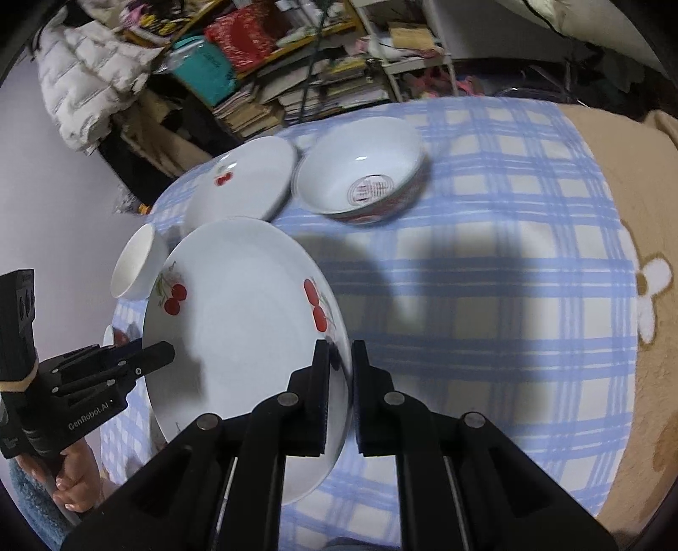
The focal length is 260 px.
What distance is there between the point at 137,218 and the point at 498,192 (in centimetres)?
148.6

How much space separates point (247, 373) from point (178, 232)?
1.147 ft

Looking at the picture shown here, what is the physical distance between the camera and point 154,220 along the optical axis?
1.577 ft

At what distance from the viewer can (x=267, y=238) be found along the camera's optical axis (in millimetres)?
140

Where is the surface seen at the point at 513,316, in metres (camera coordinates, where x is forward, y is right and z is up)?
(0.147, 0.118, -0.024)

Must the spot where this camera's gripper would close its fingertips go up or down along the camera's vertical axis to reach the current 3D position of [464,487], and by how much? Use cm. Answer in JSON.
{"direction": "down", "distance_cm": 1.7}

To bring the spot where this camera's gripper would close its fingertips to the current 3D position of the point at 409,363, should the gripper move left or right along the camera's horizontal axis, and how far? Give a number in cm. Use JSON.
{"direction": "right", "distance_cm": 4.9}

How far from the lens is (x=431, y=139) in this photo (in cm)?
23.1

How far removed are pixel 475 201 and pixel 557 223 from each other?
7.3 cm

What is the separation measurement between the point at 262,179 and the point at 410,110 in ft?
0.704

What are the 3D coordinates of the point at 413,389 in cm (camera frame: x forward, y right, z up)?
(16.6, 5.2, -7.5)

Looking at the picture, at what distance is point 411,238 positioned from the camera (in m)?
0.203

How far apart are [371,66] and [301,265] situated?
0.950 m

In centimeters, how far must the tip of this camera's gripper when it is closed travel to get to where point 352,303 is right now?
8.4

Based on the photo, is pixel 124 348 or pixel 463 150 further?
pixel 463 150

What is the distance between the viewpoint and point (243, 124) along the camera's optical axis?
2.964 feet

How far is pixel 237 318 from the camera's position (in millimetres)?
167

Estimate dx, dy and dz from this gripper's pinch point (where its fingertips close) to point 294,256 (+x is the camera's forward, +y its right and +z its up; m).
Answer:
(0.000, -0.023, 0.049)

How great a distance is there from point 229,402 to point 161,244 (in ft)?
0.964

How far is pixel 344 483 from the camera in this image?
0.161 m

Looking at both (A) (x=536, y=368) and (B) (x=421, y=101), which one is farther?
(B) (x=421, y=101)

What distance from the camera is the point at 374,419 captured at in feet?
0.235

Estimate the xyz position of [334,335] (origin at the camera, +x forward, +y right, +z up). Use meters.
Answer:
(0.116, -0.002, -0.024)

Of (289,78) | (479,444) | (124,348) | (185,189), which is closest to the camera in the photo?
(479,444)

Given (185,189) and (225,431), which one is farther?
(185,189)

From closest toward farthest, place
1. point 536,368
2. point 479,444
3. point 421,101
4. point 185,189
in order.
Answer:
point 479,444, point 536,368, point 421,101, point 185,189

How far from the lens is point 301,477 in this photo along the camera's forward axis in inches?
4.19
